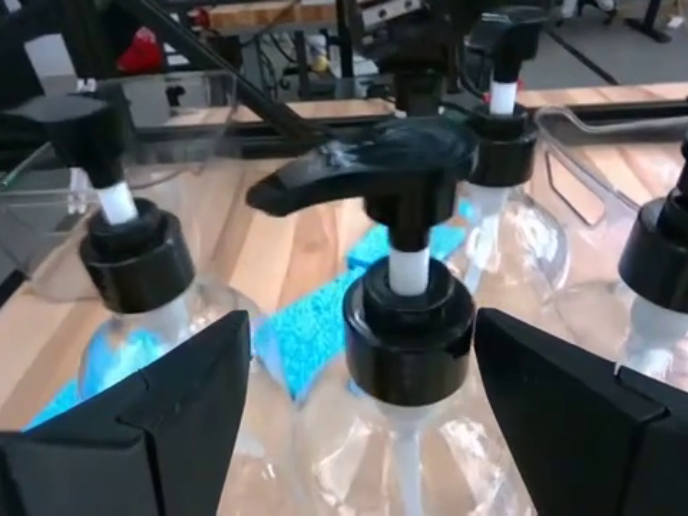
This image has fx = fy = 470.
For the log: distance between the surface at [639, 310] and the surface at [648, 264]? Report lengths in cm. Close to 1.5 centimetres.
What's the distance to the surface at [251, 260] from the camera position? Report lengths in cm. Somewhere near 39.1 centimetres.
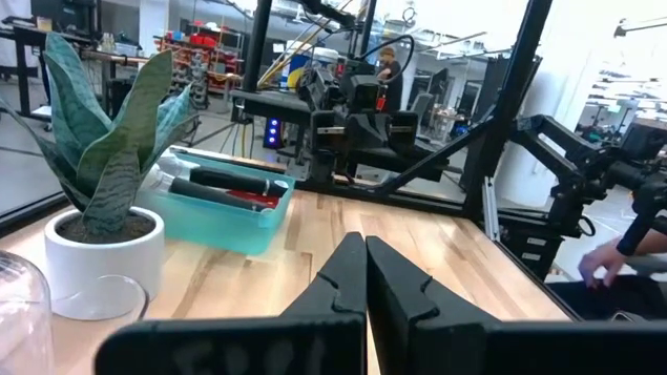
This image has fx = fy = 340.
For the log: distance between the surface at [599, 13] and the surface at [583, 57]? Report lengths in cm. Close to 37.8 centimetres.
What's the distance to the surface at [599, 13] from the camera position? Report lengths in cm. Somewhere near 301.8 centimetres.
